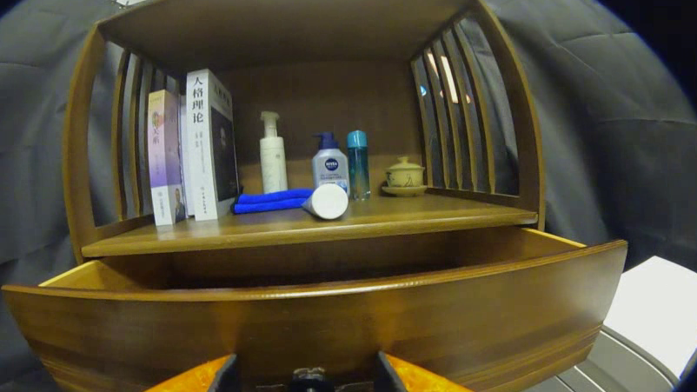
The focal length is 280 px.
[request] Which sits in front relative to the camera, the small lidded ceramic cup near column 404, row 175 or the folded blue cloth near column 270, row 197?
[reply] The folded blue cloth
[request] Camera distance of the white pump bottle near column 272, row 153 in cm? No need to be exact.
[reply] 48 cm
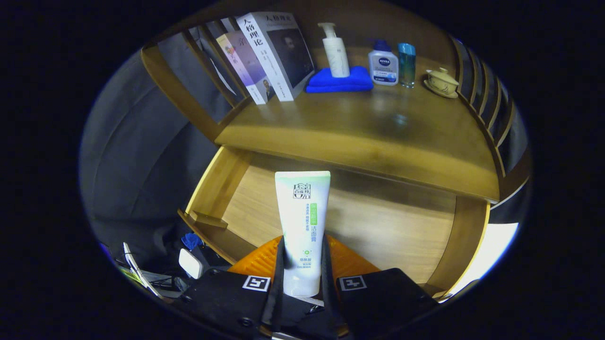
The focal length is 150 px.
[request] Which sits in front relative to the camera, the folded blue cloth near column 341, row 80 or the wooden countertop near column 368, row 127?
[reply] The wooden countertop
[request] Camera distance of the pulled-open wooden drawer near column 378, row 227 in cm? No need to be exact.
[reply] 24 cm
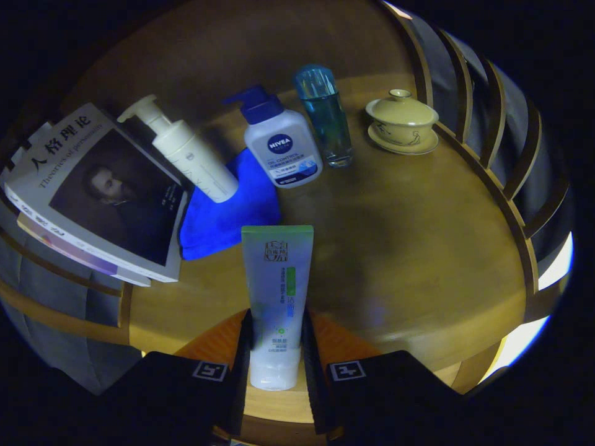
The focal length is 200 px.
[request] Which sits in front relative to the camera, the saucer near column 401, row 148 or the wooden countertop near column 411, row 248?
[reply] The wooden countertop
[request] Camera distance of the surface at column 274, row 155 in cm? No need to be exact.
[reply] 19 cm
